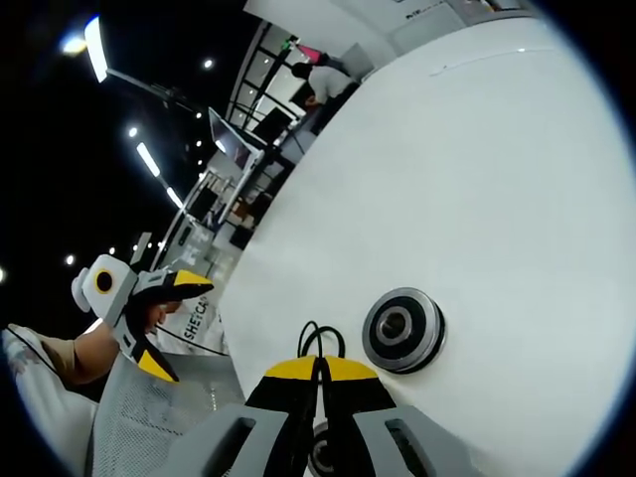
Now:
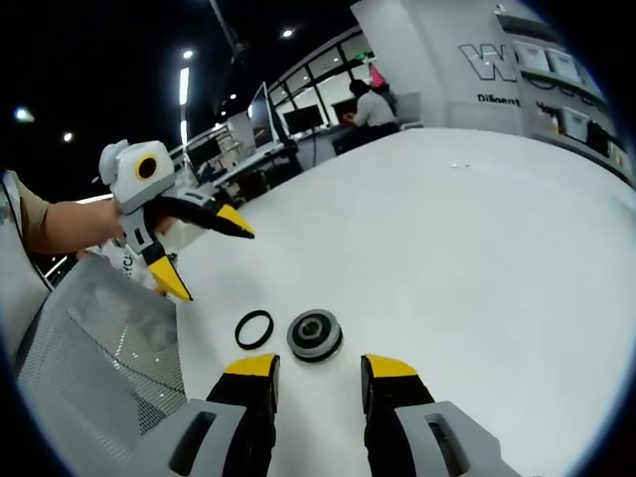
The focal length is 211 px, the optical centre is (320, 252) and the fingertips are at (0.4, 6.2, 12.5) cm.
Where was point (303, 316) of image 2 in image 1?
[373, 315]
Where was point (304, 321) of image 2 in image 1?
[380, 320]
